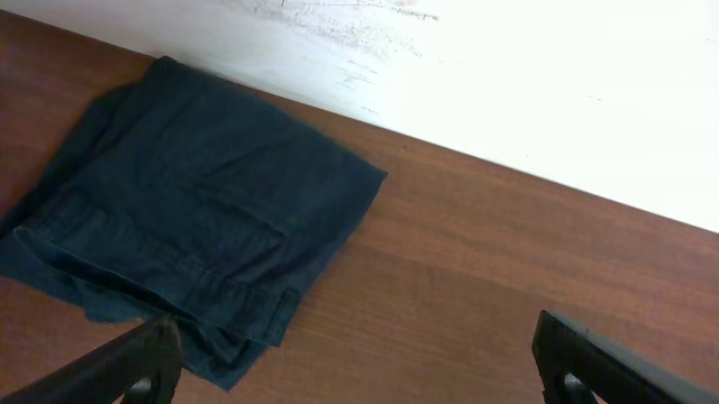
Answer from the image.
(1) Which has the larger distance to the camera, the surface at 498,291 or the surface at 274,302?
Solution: The surface at 498,291
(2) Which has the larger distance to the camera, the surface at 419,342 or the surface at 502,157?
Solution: The surface at 502,157
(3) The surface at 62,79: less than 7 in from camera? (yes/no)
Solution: No
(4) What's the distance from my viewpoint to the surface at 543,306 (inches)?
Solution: ~16.1 in
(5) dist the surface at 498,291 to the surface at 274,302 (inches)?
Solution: ~9.6 in
